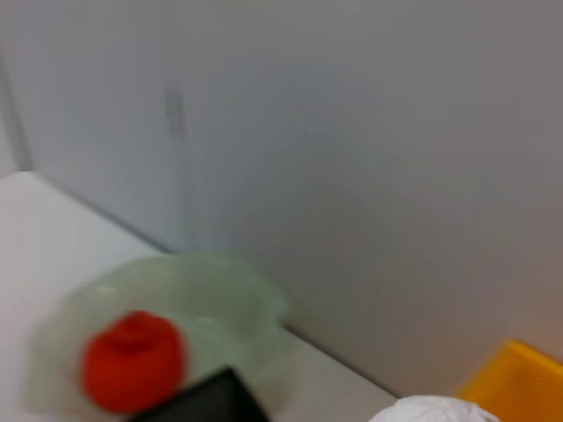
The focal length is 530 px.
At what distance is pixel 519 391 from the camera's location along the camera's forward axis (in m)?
0.371

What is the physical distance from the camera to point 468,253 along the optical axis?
0.359 metres

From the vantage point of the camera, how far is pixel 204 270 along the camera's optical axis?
0.533m

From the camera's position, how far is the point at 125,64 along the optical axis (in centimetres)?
55.0

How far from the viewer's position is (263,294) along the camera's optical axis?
1.694ft

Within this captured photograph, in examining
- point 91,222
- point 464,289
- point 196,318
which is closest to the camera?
point 464,289

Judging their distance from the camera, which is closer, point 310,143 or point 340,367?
point 310,143

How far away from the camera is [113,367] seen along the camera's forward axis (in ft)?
1.428

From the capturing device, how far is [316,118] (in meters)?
0.397

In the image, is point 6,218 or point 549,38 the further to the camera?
point 6,218

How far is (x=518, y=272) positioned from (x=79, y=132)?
1.823 ft

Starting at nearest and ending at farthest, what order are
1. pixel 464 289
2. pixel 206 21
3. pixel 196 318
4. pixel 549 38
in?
pixel 549 38, pixel 464 289, pixel 206 21, pixel 196 318

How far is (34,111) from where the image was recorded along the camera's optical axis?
2.464 feet

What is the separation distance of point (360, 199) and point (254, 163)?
115 mm

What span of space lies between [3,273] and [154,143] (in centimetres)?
23.6

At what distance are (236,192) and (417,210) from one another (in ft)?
0.654

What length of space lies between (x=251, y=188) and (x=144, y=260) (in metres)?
0.136

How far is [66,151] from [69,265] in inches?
7.50

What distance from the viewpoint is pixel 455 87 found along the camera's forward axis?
314 mm

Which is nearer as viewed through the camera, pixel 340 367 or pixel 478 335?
pixel 478 335

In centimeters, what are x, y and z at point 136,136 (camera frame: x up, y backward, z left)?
(8.4, -59.5, 16.7)

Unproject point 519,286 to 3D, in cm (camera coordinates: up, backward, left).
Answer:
(-4.7, -34.4, -14.8)

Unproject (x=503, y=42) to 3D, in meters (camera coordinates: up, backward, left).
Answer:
(0.090, -0.285, -0.115)
